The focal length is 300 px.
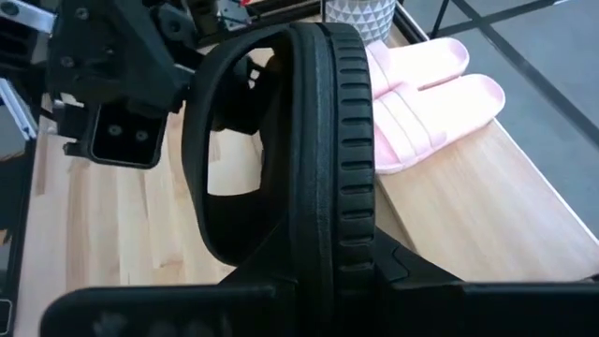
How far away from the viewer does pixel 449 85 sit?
44.9 cm

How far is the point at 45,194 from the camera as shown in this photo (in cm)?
49.1

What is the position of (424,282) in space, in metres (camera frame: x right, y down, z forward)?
(0.024, 0.022, 0.059)

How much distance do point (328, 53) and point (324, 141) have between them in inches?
1.07

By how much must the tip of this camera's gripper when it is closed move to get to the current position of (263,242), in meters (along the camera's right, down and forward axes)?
(-0.019, 0.001, -0.032)

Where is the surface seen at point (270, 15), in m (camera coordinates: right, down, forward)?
(-0.060, -0.321, 0.648)

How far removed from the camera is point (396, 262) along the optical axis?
66mm

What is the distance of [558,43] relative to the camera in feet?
5.678

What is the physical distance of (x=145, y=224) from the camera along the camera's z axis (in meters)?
0.454

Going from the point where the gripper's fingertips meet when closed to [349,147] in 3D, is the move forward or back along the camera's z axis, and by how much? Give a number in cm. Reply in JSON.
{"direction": "back", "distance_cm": 3.6}

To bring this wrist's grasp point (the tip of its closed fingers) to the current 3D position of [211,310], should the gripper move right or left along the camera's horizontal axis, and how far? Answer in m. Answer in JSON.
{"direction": "left", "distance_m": 0.020}

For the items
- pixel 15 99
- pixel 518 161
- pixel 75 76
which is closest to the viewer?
pixel 75 76

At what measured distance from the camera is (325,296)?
6.4cm

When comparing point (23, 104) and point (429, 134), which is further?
point (23, 104)

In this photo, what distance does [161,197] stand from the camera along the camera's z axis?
0.474m

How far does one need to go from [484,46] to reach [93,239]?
2.085 meters

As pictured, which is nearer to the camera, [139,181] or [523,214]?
[523,214]

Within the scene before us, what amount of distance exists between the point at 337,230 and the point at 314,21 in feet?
2.191

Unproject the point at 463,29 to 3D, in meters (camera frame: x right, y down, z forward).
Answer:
(1.015, -0.840, 1.858)

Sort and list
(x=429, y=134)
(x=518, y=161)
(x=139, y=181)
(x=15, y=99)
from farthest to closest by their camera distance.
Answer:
(x=15, y=99), (x=139, y=181), (x=518, y=161), (x=429, y=134)

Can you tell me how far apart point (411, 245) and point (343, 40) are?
13.68 inches

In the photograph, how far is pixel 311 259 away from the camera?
0.216 ft

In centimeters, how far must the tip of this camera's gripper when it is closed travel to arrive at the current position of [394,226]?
32.1

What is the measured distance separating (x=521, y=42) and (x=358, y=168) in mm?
2243

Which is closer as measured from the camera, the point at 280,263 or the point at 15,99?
the point at 280,263

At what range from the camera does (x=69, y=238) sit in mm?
451

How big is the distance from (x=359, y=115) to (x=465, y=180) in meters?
0.392
